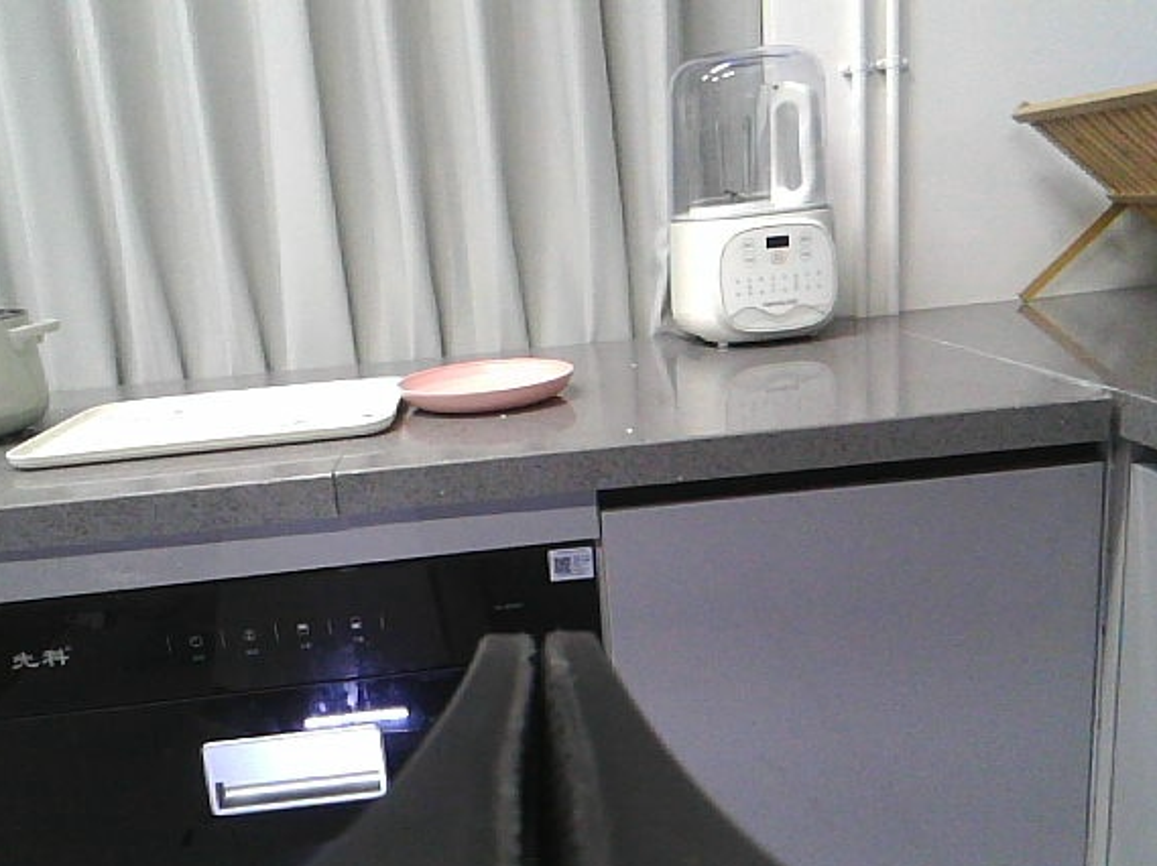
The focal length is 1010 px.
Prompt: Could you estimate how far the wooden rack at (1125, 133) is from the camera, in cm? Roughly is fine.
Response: ~124 cm

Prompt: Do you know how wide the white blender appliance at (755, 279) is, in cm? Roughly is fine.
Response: ~20 cm

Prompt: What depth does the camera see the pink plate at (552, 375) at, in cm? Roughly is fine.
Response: ~115 cm

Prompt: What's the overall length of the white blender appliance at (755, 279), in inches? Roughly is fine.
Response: ~14 in

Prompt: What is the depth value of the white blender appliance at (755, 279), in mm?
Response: ~1270 mm

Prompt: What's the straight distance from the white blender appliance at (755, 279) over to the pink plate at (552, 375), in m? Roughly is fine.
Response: ~0.31 m

